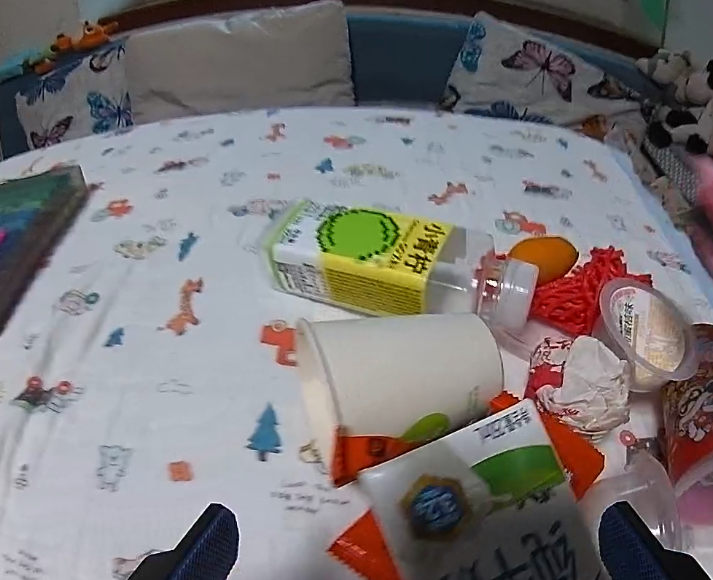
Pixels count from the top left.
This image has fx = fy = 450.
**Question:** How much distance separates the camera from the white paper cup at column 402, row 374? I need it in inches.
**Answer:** 7.0 in

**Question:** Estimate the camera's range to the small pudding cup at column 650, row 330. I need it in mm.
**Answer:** 215 mm

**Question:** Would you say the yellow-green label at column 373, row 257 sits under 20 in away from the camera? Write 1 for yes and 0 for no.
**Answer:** 1

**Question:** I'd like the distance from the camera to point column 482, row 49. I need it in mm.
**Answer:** 1052 mm

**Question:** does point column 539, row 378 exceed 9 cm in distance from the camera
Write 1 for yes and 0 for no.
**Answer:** 1

